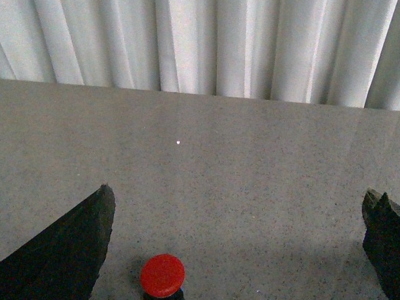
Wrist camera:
### how should u move the fingers to reach the red button at <162, 280> (side, height, depth)
No need to be exact.
Left: 0.04 metres, then down: 0.15 metres, then forward: 0.07 metres

